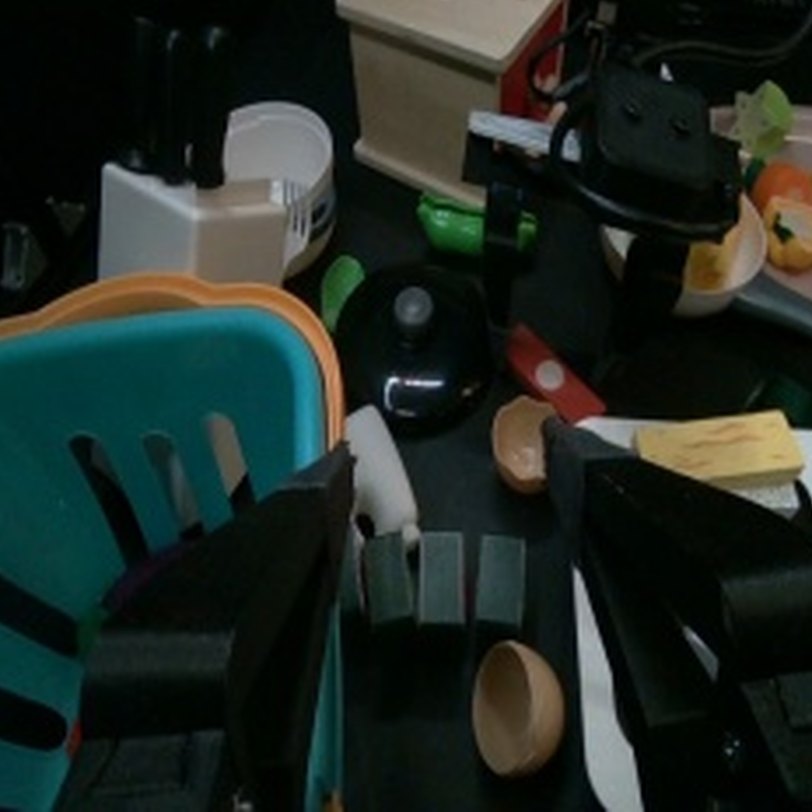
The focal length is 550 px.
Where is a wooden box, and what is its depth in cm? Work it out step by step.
Location: (449, 26)
Edges: (337, 6), (525, 83)
Apparent size = sqrt((525 - 337)^2 + (83 - 6)^2) = 203 px
Actual size ≈ 15.5 cm
Distance from the camera = focal length * actual size / apparent size = 550 * 15.5 / 203 = 42.0 cm
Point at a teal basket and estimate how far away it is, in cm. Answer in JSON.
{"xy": [145, 393], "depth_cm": 23.9}
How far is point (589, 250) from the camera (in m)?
0.449
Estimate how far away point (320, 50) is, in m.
0.616
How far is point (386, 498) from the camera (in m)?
0.308
